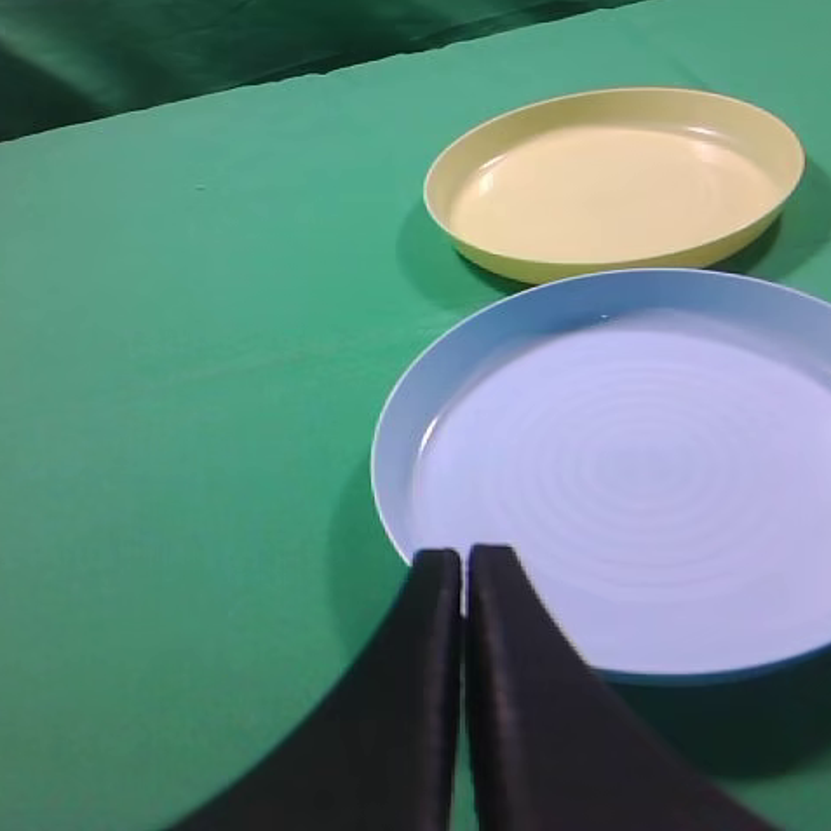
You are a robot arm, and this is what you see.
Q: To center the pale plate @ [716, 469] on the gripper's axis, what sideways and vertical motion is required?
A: right: 0.093 metres / down: 0.068 metres
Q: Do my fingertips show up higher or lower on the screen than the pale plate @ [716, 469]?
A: lower
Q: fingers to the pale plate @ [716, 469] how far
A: approx 0.214 metres
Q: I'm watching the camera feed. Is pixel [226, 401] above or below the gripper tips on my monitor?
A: above
